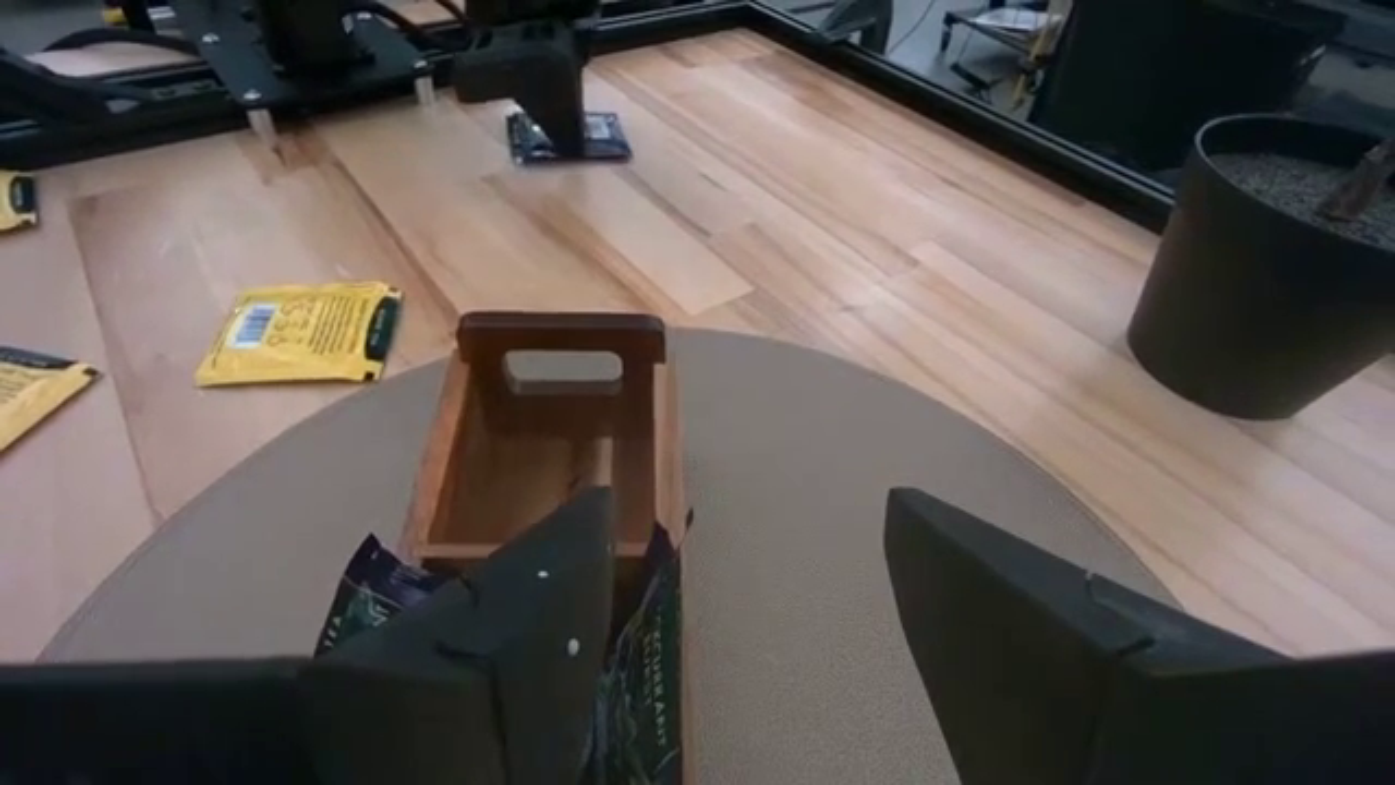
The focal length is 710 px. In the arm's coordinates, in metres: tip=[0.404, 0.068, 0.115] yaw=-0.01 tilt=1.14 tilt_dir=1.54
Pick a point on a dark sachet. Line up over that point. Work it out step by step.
Dark sachet: at (384, 585)
Going straight down, the gripper lands at: (710, 782)
Error right in the picture ≈ -0.082 m
Error up in the picture ≈ 0.025 m
Picture right, in the arm's axes = (cos(yaw), sin(yaw)) = (cos(-0.01), sin(-0.01)) = (1.000, -0.010)
Picture up, in the arm's axes = (-sin(yaw), cos(yaw)) = (0.010, 1.000)
Move = error right * picture right + error up * picture up = -0.082 * (1.000, -0.010) + 0.025 * (0.010, 1.000) = (-0.082, 0.026) m
Target = tip + move = (0.404, 0.068) + (-0.082, 0.026) = (0.322, 0.094) m
Distance to move = sqrt((-0.082)^2 + 0.026^2) = 0.086 m
Lined up already (within 0.02 m)? 0.086 >= 0.02, so no
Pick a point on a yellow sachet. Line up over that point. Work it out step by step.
Yellow sachet: at (308, 334)
Going straight down, the gripper lands at: (710, 782)
Error right in the picture ≈ -0.176 m
Error up in the picture ≈ 0.176 m
Picture right, in the arm's axes = (cos(yaw), sin(yaw)) = (cos(-0.01), sin(-0.01)) = (1.000, -0.010)
Picture up, in the arm's axes = (-sin(yaw), cos(yaw)) = (0.010, 1.000)
Move = error right * picture right + error up * picture up = -0.176 * (1.000, -0.010) + 0.176 * (0.010, 1.000) = (-0.174, 0.178) m
Target = tip + move = (0.404, 0.068) + (-0.174, 0.178) = (0.230, 0.246) m
Distance to move = sqrt((-0.174)^2 + 0.178^2) = 0.249 m
Lined up already (within 0.02 m)? 0.249 >= 0.02, so no
